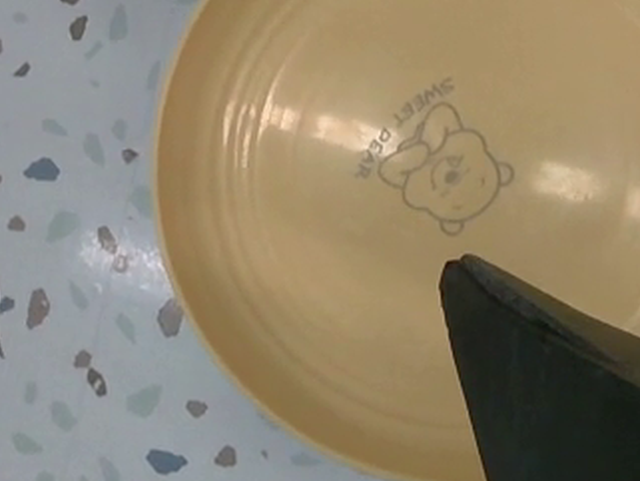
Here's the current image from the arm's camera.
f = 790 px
Camera distance of the tan plate at (485, 148) in centimeters? Answer: 26 centimetres
Is the spot at (517, 340) further away from the camera than the spot at (4, 98)? Reply YES or NO. Answer: NO
please estimate depth for the spot at (587, 272)
Report lengths in centimeters. Answer: 25 centimetres
is the spot at (58, 168) behind the spot at (575, 216) depth-wise
Reply YES or NO. Answer: YES
Along the viewing direction, how far away is the spot at (531, 242) in centimeters? Answer: 26 centimetres
Along the viewing direction, how far away is the spot at (186, 140) in centimeters? Answer: 28 centimetres
How much is the distance from the spot at (186, 140) to the tan plate at (485, 148) in centimeters? Answer: 10 centimetres
